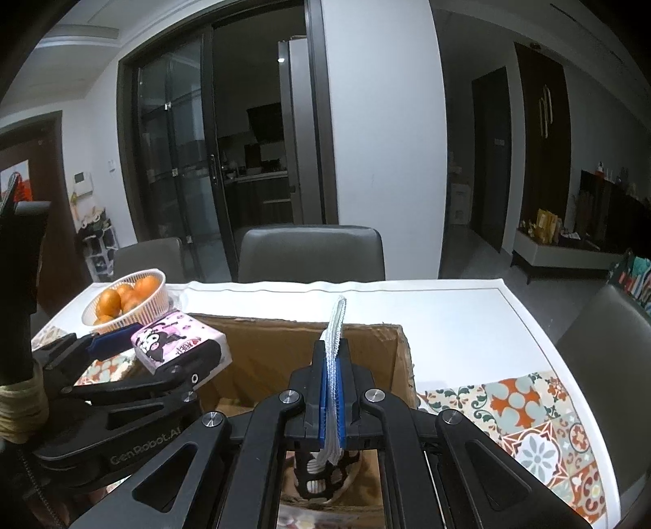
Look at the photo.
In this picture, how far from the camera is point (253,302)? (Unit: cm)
51.6cm.
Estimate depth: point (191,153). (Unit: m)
I'd estimate 1.283m.
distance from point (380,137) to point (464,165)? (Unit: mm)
Just about 2422mm.
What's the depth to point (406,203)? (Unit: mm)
Around 1212mm.
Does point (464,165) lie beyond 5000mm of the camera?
No.
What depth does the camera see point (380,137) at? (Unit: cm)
Approximately 106.4cm.
